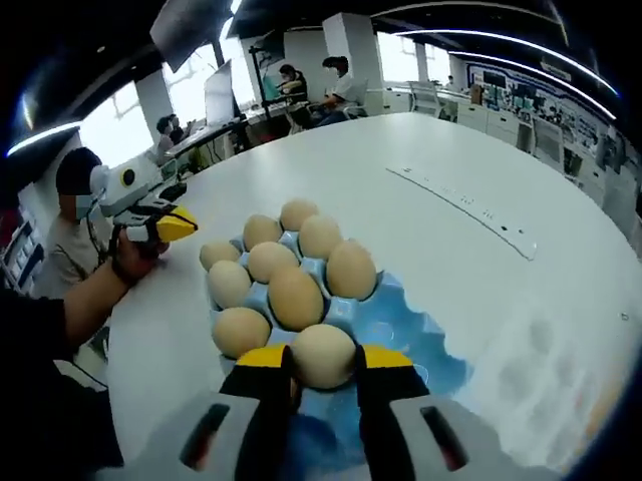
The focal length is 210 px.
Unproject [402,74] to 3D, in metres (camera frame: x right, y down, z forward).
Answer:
(1.761, -3.936, 3.314)

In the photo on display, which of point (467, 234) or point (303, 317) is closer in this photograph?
point (303, 317)

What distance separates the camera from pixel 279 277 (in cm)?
15.2

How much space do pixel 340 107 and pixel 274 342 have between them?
6.858 feet

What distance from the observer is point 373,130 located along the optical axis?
57.8 cm

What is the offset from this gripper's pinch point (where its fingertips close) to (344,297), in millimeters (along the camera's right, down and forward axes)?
(3, -20, 24)

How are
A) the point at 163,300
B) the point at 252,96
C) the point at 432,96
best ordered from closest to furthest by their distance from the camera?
the point at 163,300 → the point at 432,96 → the point at 252,96

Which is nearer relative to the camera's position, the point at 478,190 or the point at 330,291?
the point at 330,291

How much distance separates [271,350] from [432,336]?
0.10 metres

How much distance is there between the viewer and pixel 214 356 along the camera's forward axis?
0.516 feet

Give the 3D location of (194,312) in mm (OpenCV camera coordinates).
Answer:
(-145, 71, 195)

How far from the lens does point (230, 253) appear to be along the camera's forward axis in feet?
0.62

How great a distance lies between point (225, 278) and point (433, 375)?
171 millimetres

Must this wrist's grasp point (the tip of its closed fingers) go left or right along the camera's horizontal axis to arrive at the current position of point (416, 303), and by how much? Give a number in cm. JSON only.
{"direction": "right", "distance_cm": 7.1}

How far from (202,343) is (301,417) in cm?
13.0

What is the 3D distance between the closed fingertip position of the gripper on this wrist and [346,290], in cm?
3.5

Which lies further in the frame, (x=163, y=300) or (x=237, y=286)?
(x=163, y=300)

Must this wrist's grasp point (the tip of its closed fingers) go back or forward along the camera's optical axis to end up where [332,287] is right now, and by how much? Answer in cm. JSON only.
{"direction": "forward", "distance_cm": 3.0}

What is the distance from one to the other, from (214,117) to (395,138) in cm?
70.1

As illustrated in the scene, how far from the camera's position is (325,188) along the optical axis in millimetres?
335

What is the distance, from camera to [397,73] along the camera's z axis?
3.30 metres

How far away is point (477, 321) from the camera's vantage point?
0.14 m

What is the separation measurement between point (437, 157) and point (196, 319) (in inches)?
20.22

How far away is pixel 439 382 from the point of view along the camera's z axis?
0.10 meters

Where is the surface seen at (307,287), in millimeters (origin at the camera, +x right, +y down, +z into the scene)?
(-12, 27, 145)

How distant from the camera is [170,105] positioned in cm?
249.7

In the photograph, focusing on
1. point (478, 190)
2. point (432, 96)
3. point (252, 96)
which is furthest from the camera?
point (252, 96)
